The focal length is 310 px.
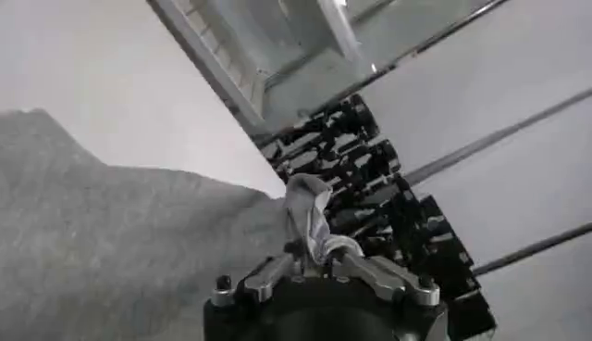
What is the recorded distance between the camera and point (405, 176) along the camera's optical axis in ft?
6.54

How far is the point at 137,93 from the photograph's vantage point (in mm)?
350

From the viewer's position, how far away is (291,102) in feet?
3.29

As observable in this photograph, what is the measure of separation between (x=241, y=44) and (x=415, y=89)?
95.6cm

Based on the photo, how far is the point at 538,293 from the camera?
275.4 cm

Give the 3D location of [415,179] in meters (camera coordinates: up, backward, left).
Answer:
(-0.032, -1.997, -0.778)

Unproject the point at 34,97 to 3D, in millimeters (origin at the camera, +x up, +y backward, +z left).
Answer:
(58, -231, 200)

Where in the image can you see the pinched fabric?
[310, 215]

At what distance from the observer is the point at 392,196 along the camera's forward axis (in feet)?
4.95

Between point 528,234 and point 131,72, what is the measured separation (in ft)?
9.86

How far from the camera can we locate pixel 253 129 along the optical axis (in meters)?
1.01

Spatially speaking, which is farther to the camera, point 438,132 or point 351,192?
point 438,132

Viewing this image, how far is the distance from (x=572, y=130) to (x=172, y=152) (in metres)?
2.44

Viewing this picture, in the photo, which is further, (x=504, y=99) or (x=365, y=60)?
(x=504, y=99)

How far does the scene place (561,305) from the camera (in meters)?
2.87

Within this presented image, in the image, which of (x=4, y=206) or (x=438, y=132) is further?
(x=438, y=132)

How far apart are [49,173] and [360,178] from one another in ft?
3.96

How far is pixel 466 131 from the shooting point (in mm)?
1830
